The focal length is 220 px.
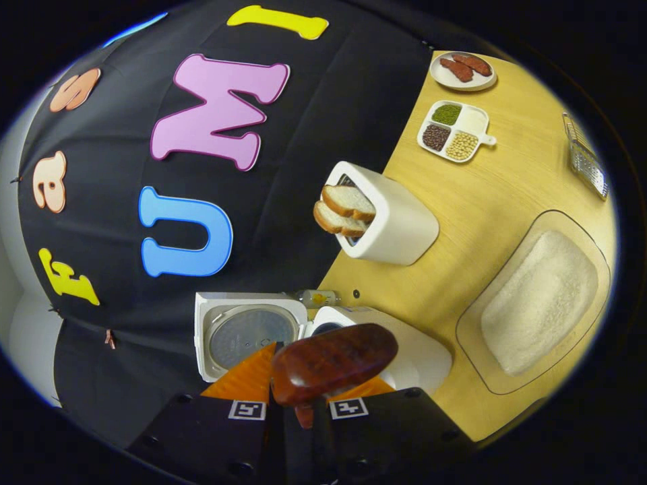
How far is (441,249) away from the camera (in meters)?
0.37

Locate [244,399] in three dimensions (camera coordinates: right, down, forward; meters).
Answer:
(-0.030, 0.074, 0.062)

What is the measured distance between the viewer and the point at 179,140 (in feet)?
1.26

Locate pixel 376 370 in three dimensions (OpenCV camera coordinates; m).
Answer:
(0.026, 0.065, 0.081)

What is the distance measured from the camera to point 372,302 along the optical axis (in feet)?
1.68

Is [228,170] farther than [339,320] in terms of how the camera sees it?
Yes

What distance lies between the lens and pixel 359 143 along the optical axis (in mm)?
543

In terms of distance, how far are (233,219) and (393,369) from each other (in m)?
0.53

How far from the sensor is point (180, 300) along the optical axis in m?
0.55

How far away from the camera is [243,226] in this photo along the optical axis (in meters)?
0.57

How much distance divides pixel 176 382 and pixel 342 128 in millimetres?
1186

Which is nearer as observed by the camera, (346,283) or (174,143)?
(174,143)

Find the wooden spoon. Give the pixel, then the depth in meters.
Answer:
(333,364), 0.077 meters

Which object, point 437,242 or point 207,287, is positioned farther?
point 207,287

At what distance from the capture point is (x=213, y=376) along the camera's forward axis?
317 mm

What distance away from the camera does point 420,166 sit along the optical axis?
42.2cm

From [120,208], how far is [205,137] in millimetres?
331

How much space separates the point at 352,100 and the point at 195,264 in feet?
2.25
